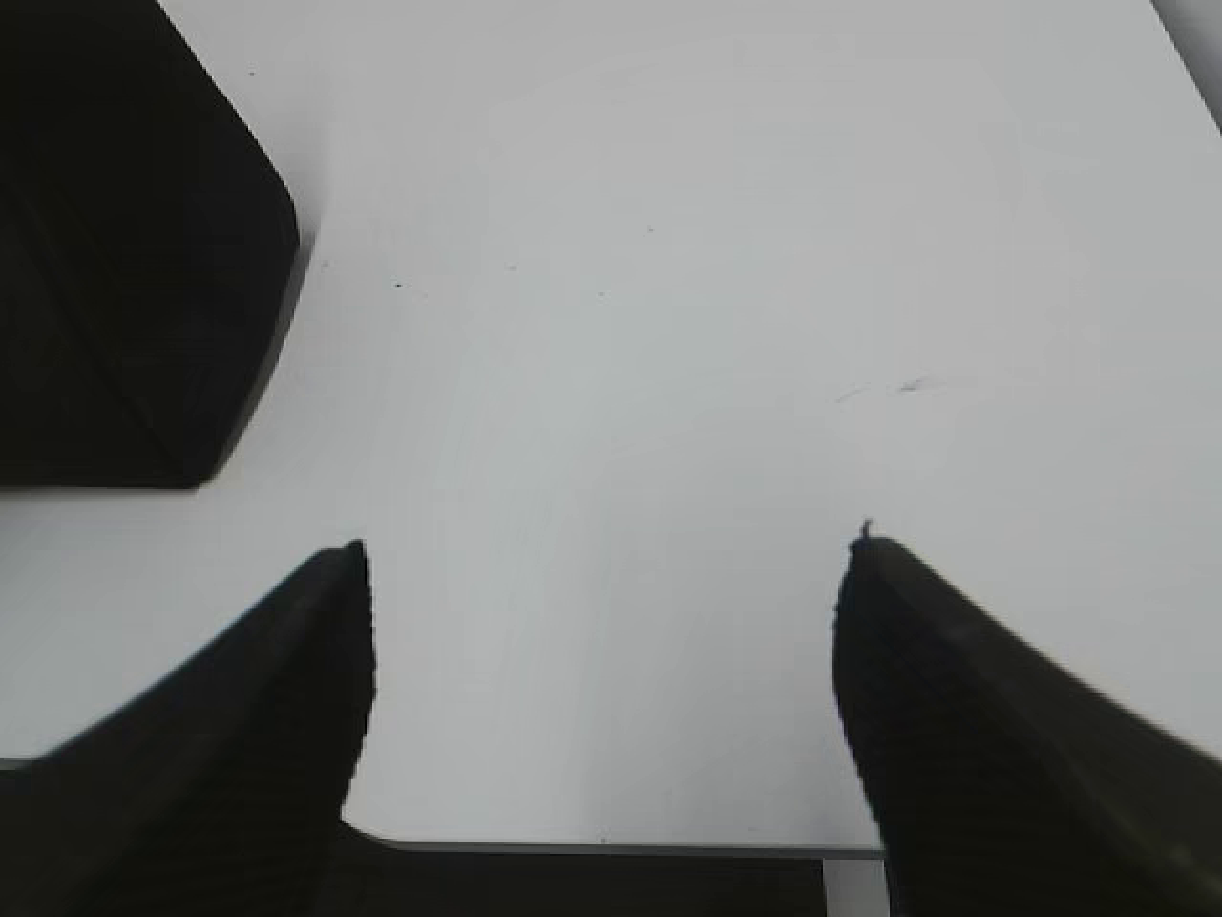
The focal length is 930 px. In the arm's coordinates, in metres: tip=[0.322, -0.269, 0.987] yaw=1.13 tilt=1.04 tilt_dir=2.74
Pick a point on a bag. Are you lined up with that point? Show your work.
Bag: pixel (149, 239)
Spot straight below the gripper: (647, 892)
Offset right in the picture ≈ -0.170 m
Offset up in the picture ≈ 0.206 m
Picture right, in the arm's axes = (cos(yaw), sin(yaw)) = (cos(1.13), sin(1.13)) = (0.427, 0.904)
Picture up, in the arm's axes = (-sin(yaw), cos(yaw)) = (-0.904, 0.427)
Move = offset right · picture right + offset up · picture up = -0.170 · (0.427, 0.904) + 0.206 · (-0.904, 0.427) = (-0.259, -0.066) m
Goal = tip + move = (0.322, -0.269) + (-0.259, -0.066) = (0.063, -0.335) m
Distance to move = √((-0.259)² + (-0.066)²) = 0.267 m
Lined up (within 0.02 m)? 0.267 ≥ 0.02, so no
